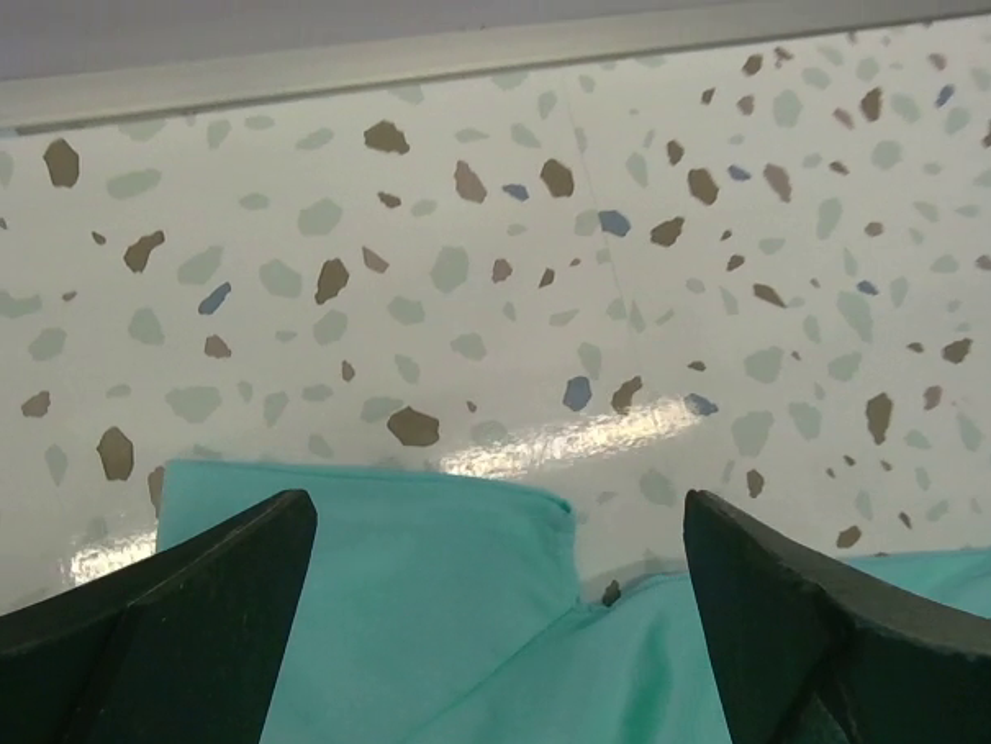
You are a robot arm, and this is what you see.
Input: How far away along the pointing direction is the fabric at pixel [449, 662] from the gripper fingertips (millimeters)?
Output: 9 millimeters forward.
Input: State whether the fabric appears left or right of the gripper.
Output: Left, judging by the image.
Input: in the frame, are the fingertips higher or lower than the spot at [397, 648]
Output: The fingertips are higher in the frame.
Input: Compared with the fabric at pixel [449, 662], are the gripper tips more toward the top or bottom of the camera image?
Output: The gripper tips are closer to the top edge than the fabric at pixel [449, 662].
